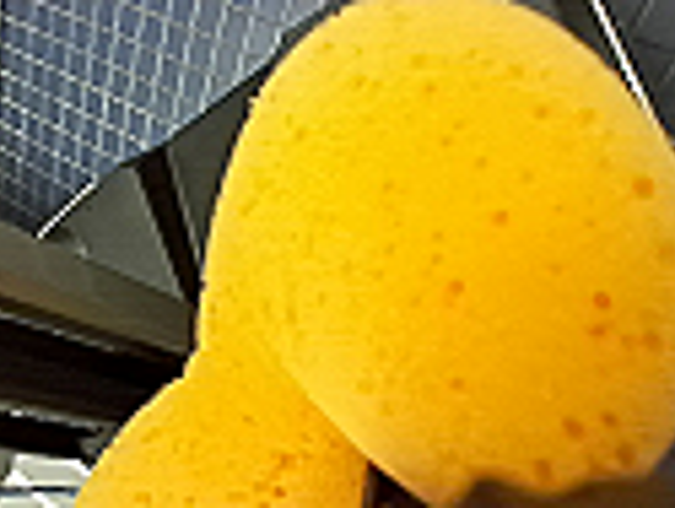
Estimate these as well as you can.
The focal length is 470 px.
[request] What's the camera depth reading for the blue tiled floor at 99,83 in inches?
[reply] I'd estimate 33.3 in.
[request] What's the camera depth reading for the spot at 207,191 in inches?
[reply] I'd estimate 19.8 in.
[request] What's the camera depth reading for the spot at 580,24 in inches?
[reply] I'd estimate 11.7 in.
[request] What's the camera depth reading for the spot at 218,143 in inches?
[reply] I'd estimate 19.4 in.
